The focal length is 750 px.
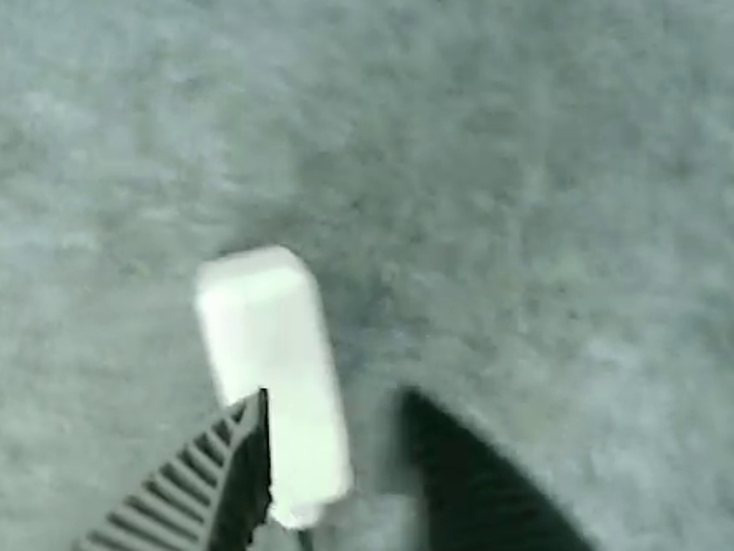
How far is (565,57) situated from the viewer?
0.591ft

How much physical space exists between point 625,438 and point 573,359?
0.084 ft

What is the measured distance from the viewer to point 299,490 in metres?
0.17

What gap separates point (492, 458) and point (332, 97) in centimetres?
9.9

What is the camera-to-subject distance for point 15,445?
17.2cm

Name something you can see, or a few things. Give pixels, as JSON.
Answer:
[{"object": "white plug", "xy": [273, 380]}]

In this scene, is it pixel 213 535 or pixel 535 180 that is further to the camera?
pixel 535 180

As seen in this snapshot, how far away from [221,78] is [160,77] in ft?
0.04

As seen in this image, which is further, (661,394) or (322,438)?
(661,394)

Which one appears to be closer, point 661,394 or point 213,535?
point 213,535

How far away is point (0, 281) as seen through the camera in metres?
0.17

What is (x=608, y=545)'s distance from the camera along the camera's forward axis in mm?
204

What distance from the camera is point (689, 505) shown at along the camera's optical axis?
204 millimetres

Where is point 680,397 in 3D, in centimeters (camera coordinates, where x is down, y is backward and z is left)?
(3.1, -19.9, -8.0)

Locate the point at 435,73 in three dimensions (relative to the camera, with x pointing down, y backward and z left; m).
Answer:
(-0.047, -0.176, -0.016)

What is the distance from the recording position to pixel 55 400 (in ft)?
0.57

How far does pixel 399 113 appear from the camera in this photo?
0.18m

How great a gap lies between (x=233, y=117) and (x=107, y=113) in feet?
0.09
